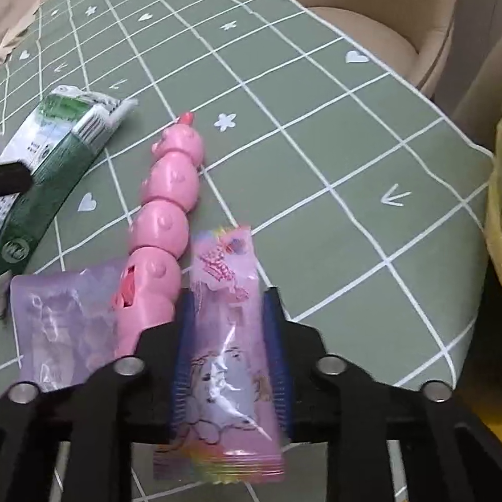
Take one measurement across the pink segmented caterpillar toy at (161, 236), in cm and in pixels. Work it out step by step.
Actual size ≈ 2.7 cm
Edge pixels: (130, 229), (188, 243)
Size in the image = sqrt((188 - 130)^2 + (243 - 229)^2) = 60 px
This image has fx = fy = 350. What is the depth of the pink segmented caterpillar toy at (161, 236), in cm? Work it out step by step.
Distance = focal length * actual size / size in the image = 350 * 2.7 / 60 = 15.8 cm
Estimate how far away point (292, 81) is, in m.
0.212
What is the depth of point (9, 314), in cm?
18.7
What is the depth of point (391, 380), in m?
0.122
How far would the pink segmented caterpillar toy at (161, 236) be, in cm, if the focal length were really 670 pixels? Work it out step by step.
Distance = focal length * actual size / size in the image = 670 * 2.7 / 60 = 30.2 cm
